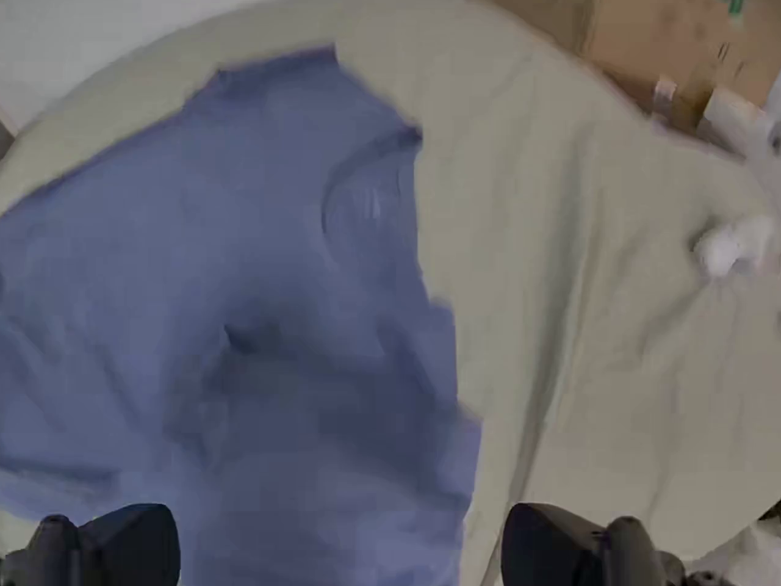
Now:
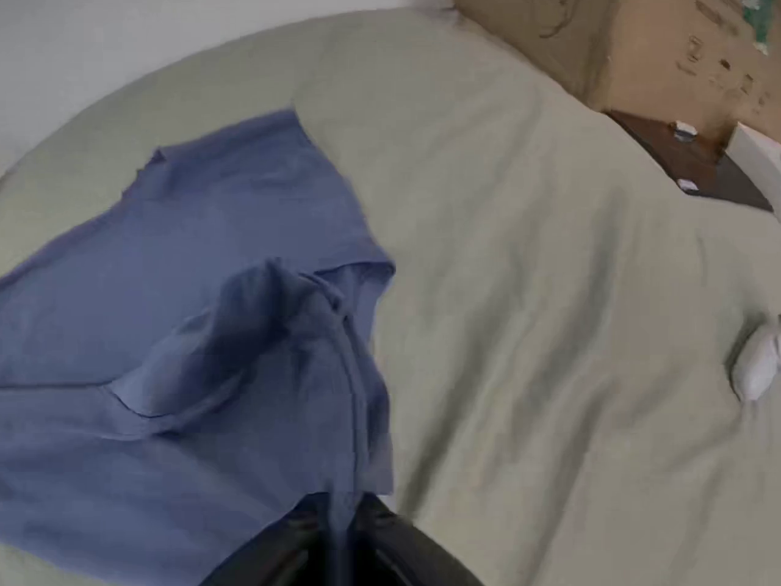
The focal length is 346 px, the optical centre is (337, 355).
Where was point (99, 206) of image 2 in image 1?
[151, 118]
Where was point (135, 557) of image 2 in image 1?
[195, 354]
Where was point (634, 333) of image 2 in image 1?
[603, 192]
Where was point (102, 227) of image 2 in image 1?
[159, 131]
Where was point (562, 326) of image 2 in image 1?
[545, 179]
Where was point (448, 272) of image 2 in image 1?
[458, 143]
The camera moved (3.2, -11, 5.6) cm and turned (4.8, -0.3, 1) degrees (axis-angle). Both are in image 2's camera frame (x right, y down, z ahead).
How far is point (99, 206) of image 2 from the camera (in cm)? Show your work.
In image 1: (151, 118)
Lens distortion: too large to triangulate
Estimated depth ≈ 33.9 cm
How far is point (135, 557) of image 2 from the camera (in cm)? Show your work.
In image 1: (195, 354)
Lens distortion: too large to triangulate
Estimated depth ≈ 17.5 cm
